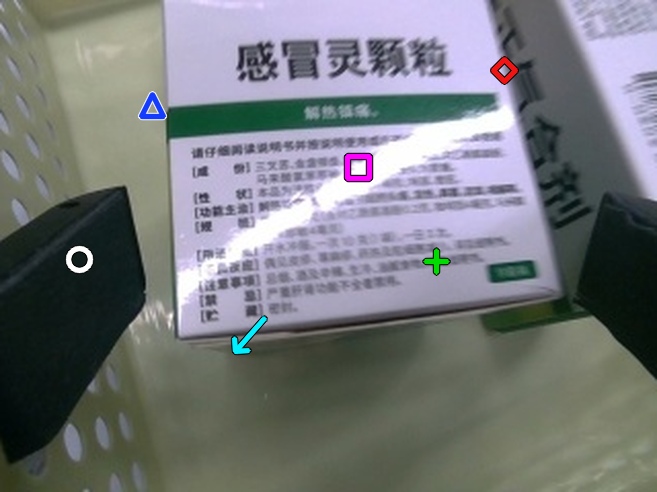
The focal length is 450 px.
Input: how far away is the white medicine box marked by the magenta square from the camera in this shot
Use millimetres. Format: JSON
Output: {"answer_mm": 91}
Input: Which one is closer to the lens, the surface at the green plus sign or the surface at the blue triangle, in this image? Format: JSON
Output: {"answer": "surface at the green plus sign"}
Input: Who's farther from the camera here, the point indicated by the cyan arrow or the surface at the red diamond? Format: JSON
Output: {"answer": "point indicated by the cyan arrow"}
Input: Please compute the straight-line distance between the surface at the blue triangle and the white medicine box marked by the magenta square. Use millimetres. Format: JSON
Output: {"answer_mm": 132}
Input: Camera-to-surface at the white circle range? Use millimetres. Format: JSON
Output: {"answer_mm": 68}
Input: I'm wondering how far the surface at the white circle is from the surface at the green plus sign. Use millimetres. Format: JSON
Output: {"answer_mm": 63}
